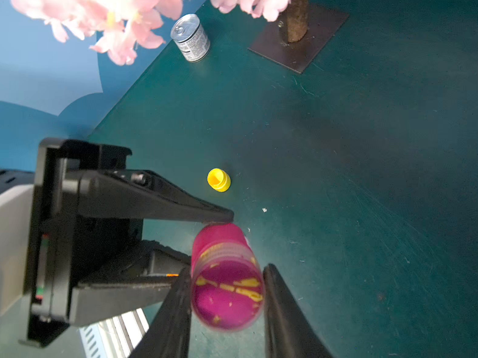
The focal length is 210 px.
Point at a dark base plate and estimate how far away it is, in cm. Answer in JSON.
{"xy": [293, 55], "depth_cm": 40.3}
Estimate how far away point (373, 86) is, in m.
0.330
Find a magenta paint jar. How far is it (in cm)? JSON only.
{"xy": [226, 273], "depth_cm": 8.3}
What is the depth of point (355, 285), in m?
0.259
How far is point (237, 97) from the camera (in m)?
0.425
